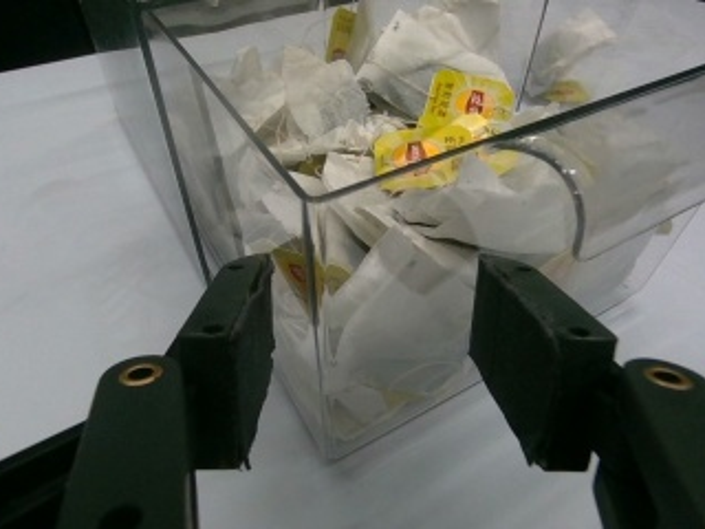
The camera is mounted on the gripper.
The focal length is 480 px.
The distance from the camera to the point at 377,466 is 14.8 centimeters.
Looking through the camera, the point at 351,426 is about 13.9 centimeters away.
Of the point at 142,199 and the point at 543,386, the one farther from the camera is the point at 142,199.
